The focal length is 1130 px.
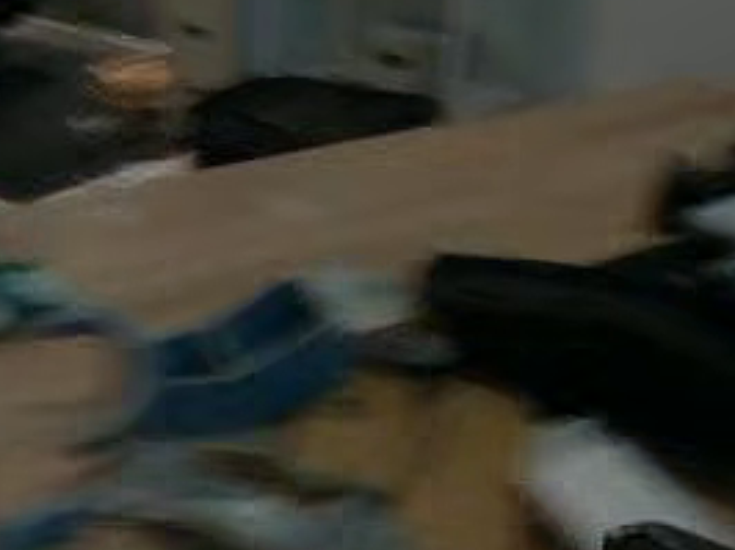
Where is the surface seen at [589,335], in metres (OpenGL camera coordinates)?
(0.077, -0.023, -0.414)

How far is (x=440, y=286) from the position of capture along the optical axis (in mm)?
446

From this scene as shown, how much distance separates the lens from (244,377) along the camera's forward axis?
15.88 inches

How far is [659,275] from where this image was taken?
1.553 ft

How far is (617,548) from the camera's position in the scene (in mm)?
112

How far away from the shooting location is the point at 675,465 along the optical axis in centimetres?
41.0

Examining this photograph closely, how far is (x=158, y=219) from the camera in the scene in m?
0.598

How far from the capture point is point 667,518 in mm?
344

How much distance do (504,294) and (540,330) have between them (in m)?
0.021

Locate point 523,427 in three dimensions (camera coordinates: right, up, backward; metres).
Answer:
(0.055, -0.055, -0.411)

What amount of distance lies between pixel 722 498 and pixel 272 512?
0.526 feet

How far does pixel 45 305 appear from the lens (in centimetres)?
48.3

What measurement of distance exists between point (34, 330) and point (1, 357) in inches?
1.04

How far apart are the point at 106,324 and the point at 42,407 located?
1.80 inches

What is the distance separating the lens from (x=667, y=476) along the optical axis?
406 mm

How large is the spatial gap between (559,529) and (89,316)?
18.4 centimetres

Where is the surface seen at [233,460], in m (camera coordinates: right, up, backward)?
(-0.044, -0.061, -0.362)
